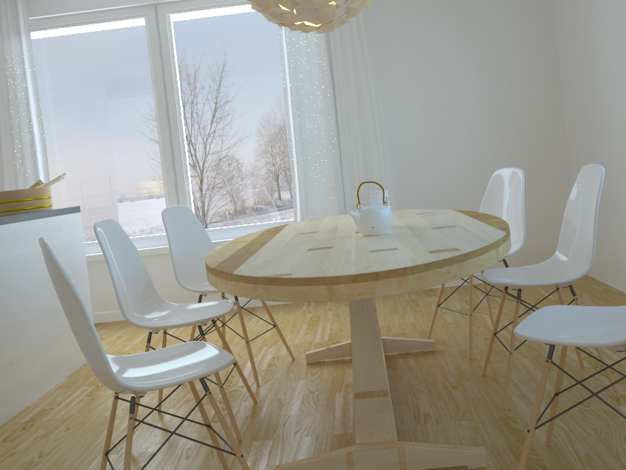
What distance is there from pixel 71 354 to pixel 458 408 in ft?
7.64

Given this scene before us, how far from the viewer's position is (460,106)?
494cm

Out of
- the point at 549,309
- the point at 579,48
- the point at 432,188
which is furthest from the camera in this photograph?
the point at 432,188

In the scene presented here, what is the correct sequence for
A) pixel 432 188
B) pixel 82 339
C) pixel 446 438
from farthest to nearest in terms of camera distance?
1. pixel 432 188
2. pixel 446 438
3. pixel 82 339

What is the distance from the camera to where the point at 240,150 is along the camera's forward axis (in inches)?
204

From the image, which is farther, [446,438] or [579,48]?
[579,48]

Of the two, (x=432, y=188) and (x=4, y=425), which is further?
(x=432, y=188)

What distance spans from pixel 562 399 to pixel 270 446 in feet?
3.78

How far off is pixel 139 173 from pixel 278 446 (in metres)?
3.27

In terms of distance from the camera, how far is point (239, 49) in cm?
509

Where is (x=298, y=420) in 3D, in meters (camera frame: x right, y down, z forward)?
(-0.06, 0.75, 2.73)

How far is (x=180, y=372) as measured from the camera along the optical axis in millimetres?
1991

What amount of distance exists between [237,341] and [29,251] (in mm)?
1345

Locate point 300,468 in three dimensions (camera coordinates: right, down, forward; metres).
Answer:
(-0.04, 0.75, 2.19)

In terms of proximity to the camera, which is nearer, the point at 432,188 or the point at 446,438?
the point at 446,438

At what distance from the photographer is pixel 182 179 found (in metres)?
5.19

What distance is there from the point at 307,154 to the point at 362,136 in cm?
44

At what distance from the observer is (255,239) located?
9.66 ft

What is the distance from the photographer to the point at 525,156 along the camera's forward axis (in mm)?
4943

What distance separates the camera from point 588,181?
2.71m

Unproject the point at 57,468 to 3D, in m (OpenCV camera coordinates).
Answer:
(-0.96, 0.87, 2.55)

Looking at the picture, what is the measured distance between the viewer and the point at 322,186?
4947 mm

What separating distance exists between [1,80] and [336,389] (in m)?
3.77
